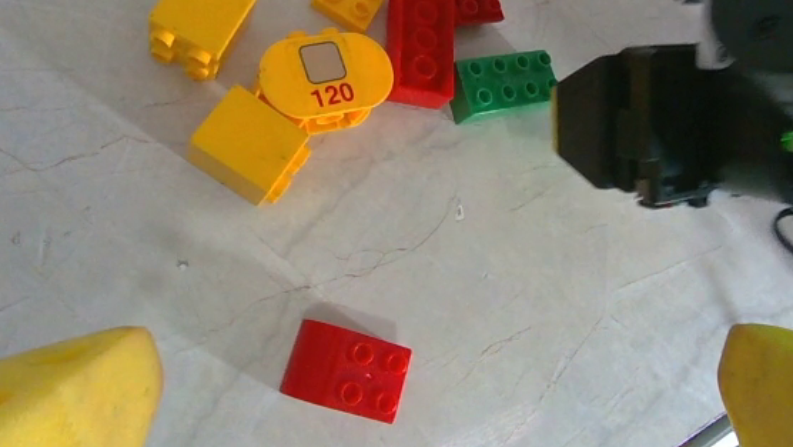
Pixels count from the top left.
The lateral shift required before the jaws line up with the green eight-stud lego is 3.9 centimeters right.
The approach depth from the fingertips to the green eight-stud lego is about 22.5 centimeters.
